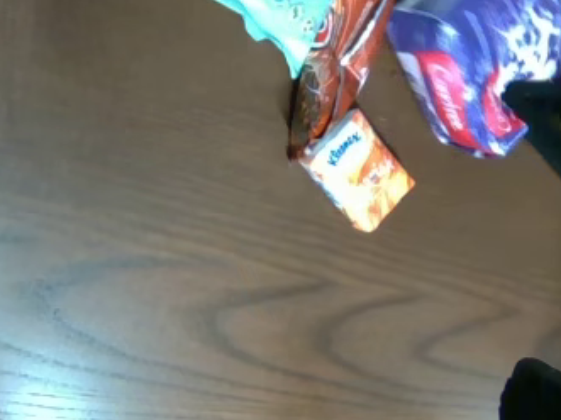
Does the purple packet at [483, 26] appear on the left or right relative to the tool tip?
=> right
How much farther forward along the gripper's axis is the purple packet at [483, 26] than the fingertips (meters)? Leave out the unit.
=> 0.302
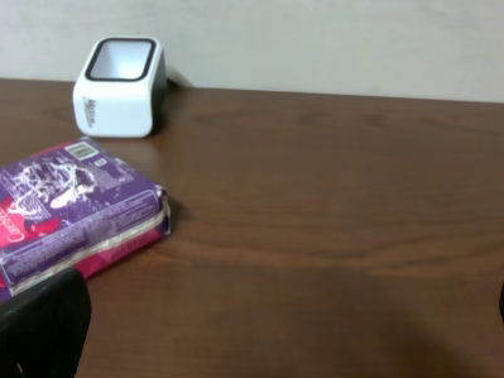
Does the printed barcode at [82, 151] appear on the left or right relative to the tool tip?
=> left
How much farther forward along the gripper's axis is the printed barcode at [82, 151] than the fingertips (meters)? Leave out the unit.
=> 0.247
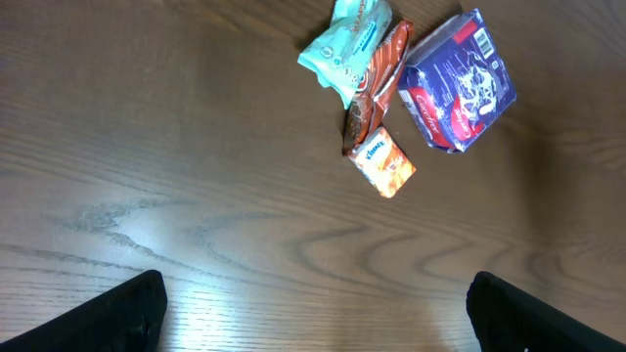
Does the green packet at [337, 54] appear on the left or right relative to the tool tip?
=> right
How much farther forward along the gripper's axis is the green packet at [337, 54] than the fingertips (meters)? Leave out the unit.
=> 0.283
